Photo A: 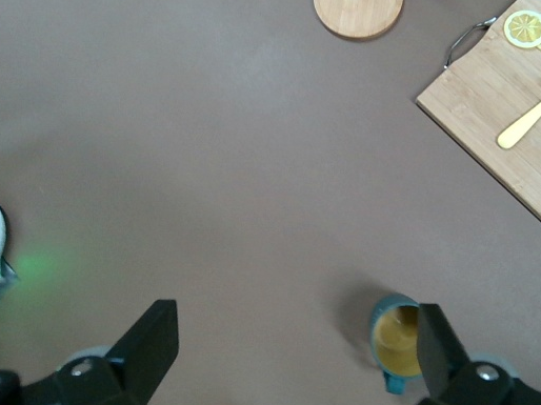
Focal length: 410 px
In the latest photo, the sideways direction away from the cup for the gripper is left.
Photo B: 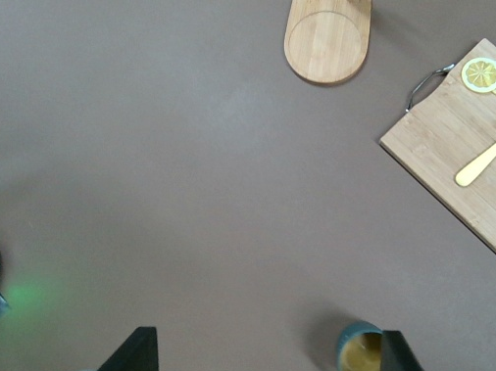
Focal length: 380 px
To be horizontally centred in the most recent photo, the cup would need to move left.
